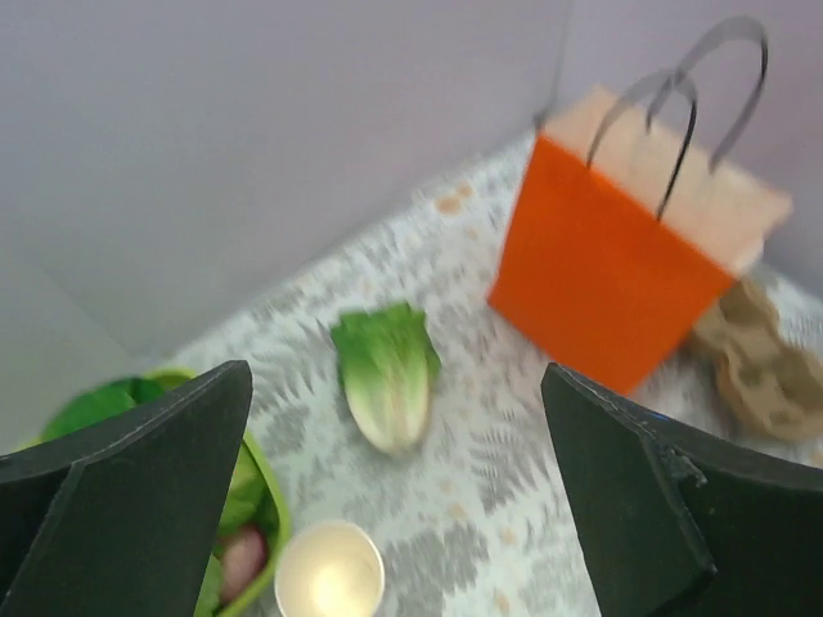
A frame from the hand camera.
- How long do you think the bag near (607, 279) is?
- 17.1 inches.
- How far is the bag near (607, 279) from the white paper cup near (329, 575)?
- 14.4 inches.
